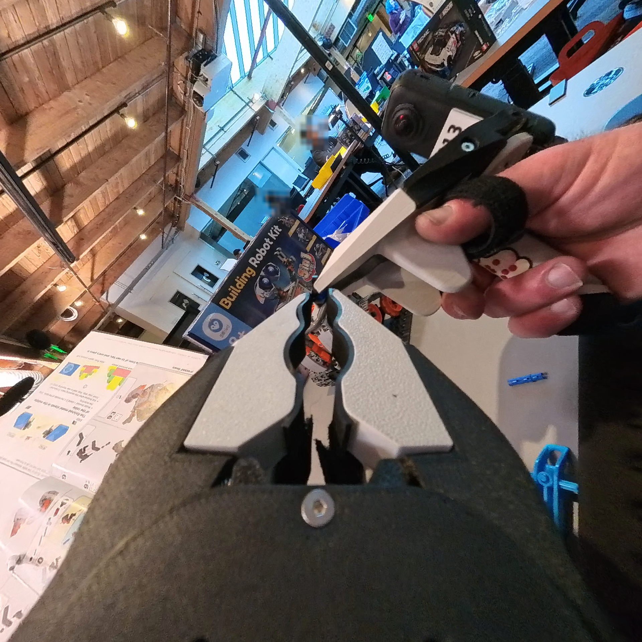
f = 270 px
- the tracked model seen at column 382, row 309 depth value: 381 millimeters.
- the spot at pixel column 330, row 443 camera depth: 341 millimeters.
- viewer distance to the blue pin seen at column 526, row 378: 207 millimeters.
